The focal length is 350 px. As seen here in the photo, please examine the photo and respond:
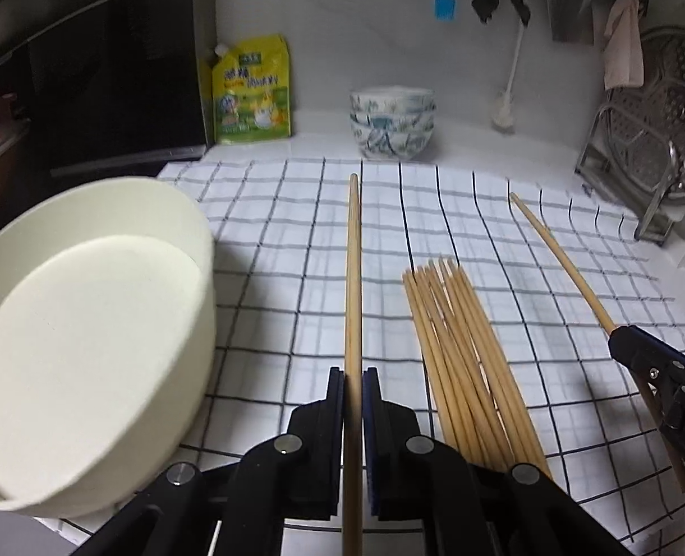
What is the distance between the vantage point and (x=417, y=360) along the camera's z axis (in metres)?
0.232

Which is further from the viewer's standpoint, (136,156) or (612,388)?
(136,156)

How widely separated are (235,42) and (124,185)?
34.0 cm

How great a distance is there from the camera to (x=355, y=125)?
42.6 centimetres

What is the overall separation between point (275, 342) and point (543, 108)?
57.7 centimetres

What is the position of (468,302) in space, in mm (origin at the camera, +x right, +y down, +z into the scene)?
(104, 20, 270)

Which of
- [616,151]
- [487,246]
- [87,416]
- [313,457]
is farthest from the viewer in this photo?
[616,151]

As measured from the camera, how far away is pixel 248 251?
30.9 centimetres

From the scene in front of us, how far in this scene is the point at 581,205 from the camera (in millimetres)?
374

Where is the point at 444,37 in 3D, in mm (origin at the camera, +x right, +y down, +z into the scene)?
(152, -372, 418)

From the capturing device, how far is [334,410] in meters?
0.094

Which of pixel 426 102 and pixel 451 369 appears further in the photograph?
pixel 426 102

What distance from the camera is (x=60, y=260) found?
257 mm

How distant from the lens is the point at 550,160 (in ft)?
1.729

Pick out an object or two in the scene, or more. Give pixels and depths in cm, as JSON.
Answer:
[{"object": "checked cloth", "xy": [268, 263], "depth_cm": 29.8}, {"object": "white tub", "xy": [72, 342], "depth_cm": 19.6}]

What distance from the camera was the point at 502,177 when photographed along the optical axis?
1.286 feet

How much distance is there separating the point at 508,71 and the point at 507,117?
0.272ft

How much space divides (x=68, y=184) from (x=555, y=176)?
33.93 inches
